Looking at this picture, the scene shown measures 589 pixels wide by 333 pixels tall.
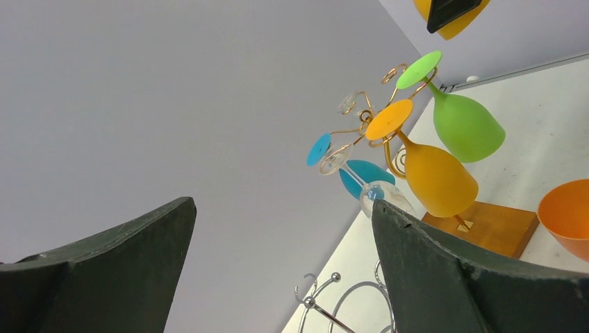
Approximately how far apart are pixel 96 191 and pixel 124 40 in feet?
1.08

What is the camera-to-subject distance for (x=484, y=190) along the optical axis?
64.0 cm

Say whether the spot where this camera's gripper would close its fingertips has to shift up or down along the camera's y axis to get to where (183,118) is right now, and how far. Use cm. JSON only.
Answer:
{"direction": "up", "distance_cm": 13.9}

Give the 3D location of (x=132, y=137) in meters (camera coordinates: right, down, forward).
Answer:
(-0.352, -0.073, 0.656)

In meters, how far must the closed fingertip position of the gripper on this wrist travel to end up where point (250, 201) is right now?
0.65

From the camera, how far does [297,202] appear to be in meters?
0.85

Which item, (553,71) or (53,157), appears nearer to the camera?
(53,157)

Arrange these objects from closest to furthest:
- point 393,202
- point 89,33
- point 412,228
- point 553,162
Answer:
point 412,228 → point 393,202 → point 553,162 → point 89,33

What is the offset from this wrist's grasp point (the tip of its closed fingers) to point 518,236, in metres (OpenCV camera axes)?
(0.390, 0.095, 0.357)

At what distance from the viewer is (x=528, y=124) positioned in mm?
662

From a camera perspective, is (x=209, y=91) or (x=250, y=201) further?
(x=250, y=201)

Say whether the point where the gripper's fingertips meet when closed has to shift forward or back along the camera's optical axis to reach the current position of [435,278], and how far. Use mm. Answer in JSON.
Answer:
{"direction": "back", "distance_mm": 67}

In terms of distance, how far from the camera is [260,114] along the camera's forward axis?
2.581 feet

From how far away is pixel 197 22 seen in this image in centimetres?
70.7

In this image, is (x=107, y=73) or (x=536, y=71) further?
(x=536, y=71)

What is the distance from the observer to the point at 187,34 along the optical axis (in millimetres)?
697

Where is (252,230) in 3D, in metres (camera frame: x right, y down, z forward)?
(-0.106, 0.159, 0.793)

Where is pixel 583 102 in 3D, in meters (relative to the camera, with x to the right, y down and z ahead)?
(0.586, -0.137, 0.599)

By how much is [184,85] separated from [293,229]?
469 millimetres

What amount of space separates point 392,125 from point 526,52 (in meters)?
0.70

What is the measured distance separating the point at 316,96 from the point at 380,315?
577mm

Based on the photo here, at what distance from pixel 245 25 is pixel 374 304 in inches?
28.98

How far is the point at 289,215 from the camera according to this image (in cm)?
84.0

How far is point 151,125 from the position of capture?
0.67 metres

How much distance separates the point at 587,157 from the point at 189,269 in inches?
32.26

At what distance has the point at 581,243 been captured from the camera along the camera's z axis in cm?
31.7

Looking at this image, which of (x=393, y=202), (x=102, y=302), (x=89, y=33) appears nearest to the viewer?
(x=102, y=302)
